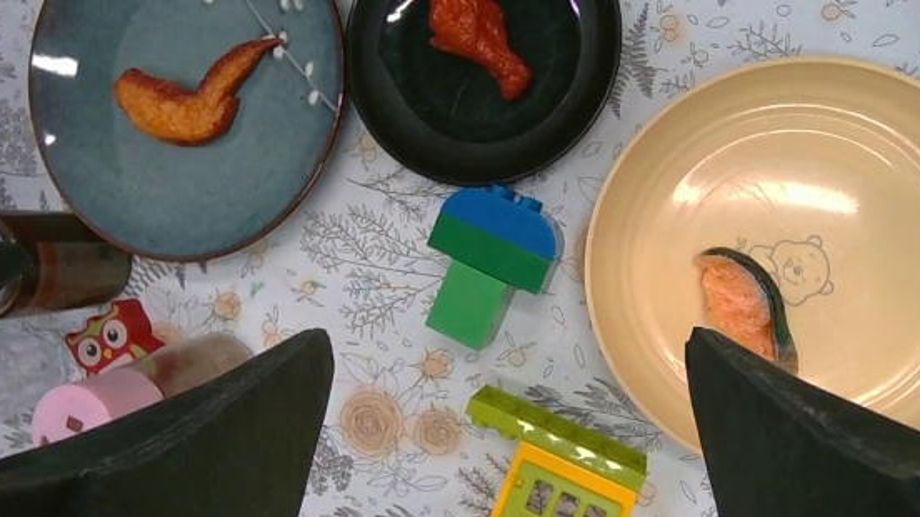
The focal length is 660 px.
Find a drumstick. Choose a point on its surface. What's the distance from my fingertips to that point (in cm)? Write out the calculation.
Where the fingertips would meet: pixel (507, 345), depth ≈ 14.9 cm
Drumstick: pixel (479, 27), depth ≈ 33.4 cm
Forward = object depth - fingertip depth = 33.4 - 14.9 = 18.5 cm
Right of the fingertips ≈ -1.6 cm
Down from the fingertips ≈ -13.8 cm
Straight-line distance = √(forward² + right² + down²) = √(18.5² + (-1.6)² + (-13.8)²) = 23.1 cm
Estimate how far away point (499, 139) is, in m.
0.351
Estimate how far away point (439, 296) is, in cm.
33.9
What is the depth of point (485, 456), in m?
0.370
